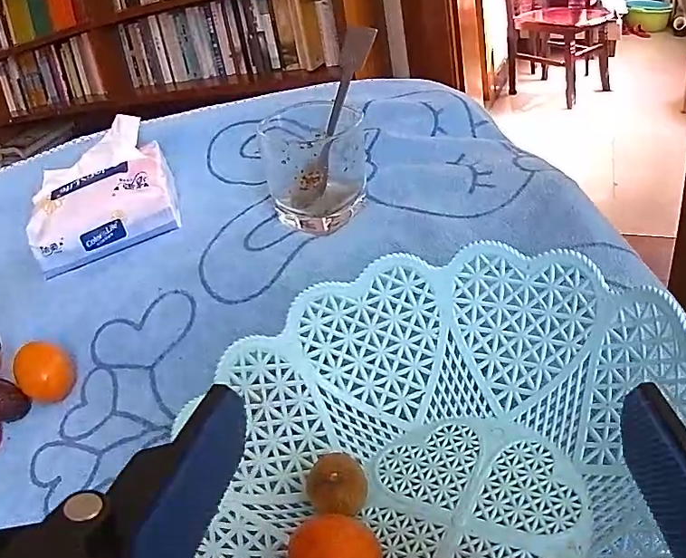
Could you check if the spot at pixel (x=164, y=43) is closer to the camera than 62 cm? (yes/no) No.
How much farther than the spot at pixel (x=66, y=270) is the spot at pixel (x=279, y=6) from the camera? Approximately 81.6 cm.
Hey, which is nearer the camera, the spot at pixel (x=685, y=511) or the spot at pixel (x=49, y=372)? The spot at pixel (x=685, y=511).
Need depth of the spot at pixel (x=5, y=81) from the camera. Approximately 178.9 cm.
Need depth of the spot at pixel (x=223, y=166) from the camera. Approximately 49.7 cm.
